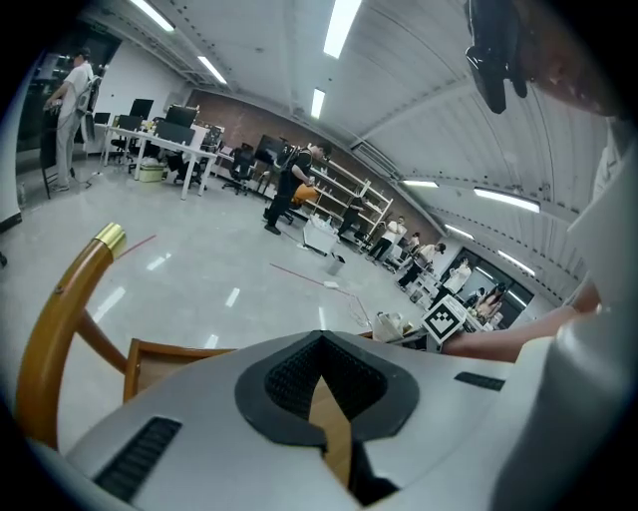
Seen from the camera, of pixel (425, 218) and pixel (264, 195) the further one is pixel (425, 218).
In this image, the depth of pixel (391, 261) is roughly 15.8 feet.
Pixel (248, 124) has a depth from the camera of 10.8 feet.
The range from the camera to pixel (376, 186) is 14.3 feet.
